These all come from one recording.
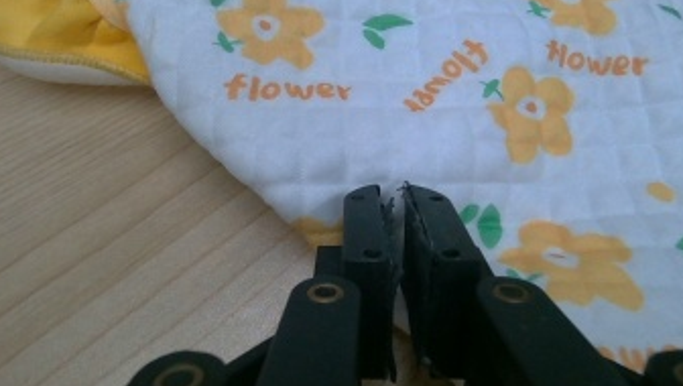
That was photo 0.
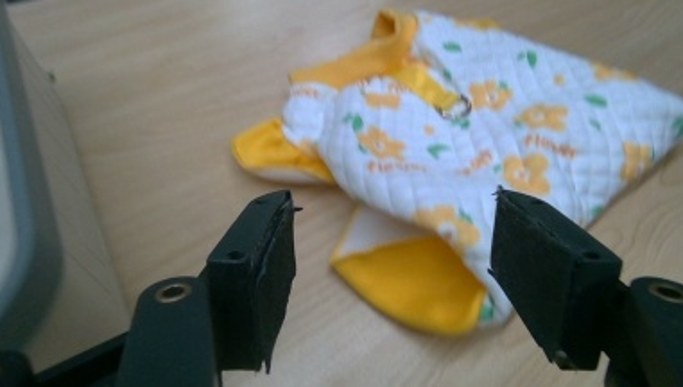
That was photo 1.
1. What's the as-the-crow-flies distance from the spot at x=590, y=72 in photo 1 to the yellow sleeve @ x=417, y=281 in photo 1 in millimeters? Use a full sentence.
The spot at x=590, y=72 in photo 1 and the yellow sleeve @ x=417, y=281 in photo 1 sit about 178mm from each other.
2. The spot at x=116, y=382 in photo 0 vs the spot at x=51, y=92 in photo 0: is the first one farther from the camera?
No
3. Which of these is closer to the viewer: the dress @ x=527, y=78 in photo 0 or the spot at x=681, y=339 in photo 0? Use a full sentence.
Of the dress @ x=527, y=78 in photo 0 and the spot at x=681, y=339 in photo 0, the lower depth value goes to the spot at x=681, y=339 in photo 0.
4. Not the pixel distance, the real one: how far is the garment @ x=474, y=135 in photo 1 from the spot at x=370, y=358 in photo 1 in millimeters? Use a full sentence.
The estimated distance from the spot at x=370, y=358 in photo 1 to the garment @ x=474, y=135 in photo 1 is 141mm.
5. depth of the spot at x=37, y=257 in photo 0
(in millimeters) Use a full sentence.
The depth at the spot at x=37, y=257 in photo 0 is 109mm.
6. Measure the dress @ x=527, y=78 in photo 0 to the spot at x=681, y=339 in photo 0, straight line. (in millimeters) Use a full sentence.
The spot at x=681, y=339 in photo 0 lies at a distance from the dress @ x=527, y=78 in photo 0 of about 72mm.
